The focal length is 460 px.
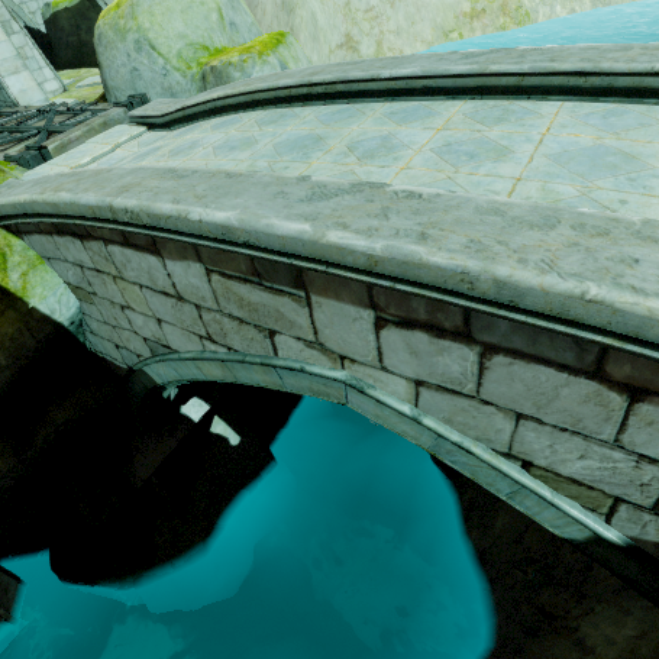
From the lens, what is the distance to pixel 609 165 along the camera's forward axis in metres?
3.48

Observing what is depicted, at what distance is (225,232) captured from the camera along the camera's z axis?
3.11m

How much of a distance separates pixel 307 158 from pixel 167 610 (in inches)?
460

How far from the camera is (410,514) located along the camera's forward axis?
11.8m

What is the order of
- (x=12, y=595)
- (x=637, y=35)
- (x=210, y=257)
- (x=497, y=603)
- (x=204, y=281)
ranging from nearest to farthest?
(x=210, y=257) < (x=204, y=281) < (x=497, y=603) < (x=12, y=595) < (x=637, y=35)

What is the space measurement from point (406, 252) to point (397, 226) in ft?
0.81

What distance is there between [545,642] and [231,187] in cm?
795

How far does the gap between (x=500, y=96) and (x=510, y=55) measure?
1.40 ft

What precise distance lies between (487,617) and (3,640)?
31.8ft

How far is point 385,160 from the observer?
4.07 meters

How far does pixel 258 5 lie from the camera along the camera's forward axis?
3631cm

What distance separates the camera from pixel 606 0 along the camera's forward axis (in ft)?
124

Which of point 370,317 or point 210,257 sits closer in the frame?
point 370,317

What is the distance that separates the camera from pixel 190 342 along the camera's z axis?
16.4 ft

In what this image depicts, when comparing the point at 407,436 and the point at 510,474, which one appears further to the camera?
the point at 407,436

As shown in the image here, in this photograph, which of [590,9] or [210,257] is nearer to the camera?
[210,257]

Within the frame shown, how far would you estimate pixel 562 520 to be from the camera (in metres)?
3.55

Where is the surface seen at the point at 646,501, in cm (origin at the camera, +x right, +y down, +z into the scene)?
(186, 100, 302)

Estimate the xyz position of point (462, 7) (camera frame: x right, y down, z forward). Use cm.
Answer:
(1109, -2704, 3757)

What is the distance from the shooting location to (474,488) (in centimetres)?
980

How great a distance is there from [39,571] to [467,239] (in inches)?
495

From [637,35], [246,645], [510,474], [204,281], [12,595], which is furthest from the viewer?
[637,35]

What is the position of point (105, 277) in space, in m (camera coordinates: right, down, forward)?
(-2.58, -0.61, 5.09)
